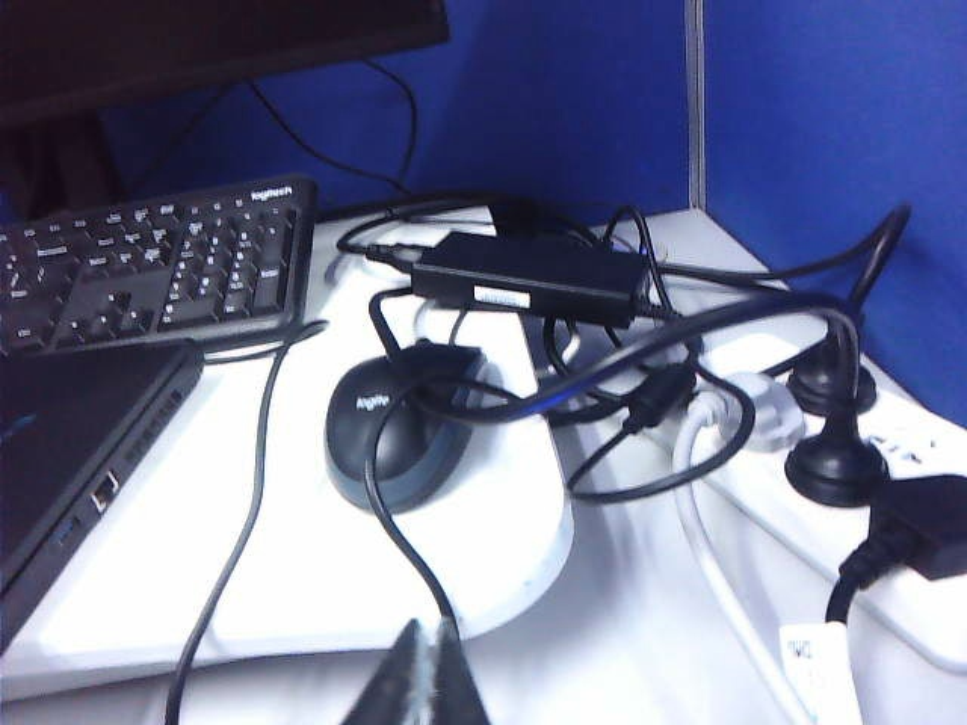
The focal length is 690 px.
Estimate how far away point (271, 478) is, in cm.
29.6
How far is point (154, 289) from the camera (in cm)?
43.8
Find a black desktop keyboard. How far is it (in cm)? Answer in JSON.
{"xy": [206, 265], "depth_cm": 44.7}
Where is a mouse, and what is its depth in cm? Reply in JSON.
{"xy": [420, 444], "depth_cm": 26.5}
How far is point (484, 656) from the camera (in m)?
0.27
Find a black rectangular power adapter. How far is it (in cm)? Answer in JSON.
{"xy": [538, 275], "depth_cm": 39.7}
